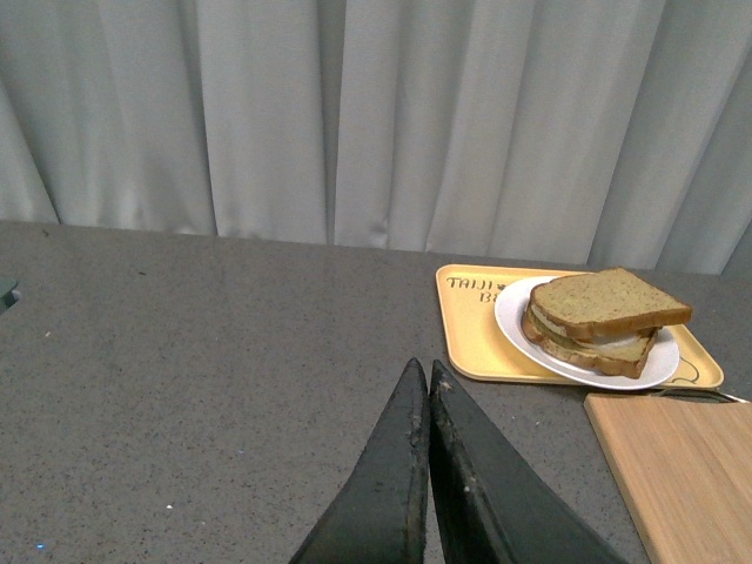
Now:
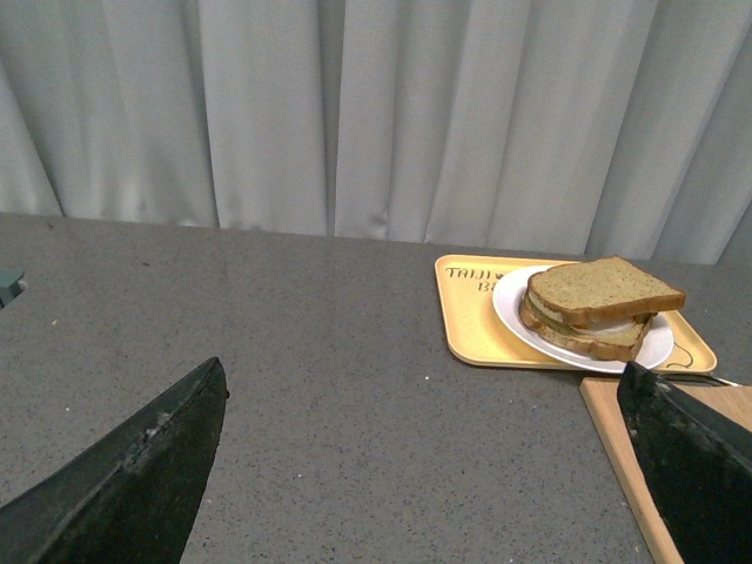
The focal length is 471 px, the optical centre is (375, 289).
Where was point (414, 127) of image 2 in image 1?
[415, 135]
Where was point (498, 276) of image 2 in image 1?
[500, 287]
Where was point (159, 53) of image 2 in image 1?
[156, 60]
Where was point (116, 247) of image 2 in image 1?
[113, 255]
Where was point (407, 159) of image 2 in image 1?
[407, 167]
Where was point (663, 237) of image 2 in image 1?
[667, 247]
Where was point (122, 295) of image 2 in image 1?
[118, 305]
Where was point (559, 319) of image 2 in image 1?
[563, 332]
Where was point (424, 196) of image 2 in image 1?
[425, 205]
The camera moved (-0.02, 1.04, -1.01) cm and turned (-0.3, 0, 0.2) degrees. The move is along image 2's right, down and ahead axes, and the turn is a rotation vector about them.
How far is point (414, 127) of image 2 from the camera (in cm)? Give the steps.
In image 1: (415, 135)
Lens distortion: small
Corrected for the turn = (415, 135) rotated by (0.3, 0, -0.2) degrees = (415, 132)
Disparity in y = 132 - 127 = 5 px, too small to triangulate
Estimated depth: about 65.3 cm
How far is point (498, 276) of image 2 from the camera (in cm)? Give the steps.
In image 1: (500, 287)
Lens distortion: small
Corrected for the turn = (500, 287) rotated by (0.3, 0, -0.2) degrees = (500, 284)
Disparity in y = 284 - 276 = 8 px, too small to triangulate
Estimated depth: about 67.3 cm
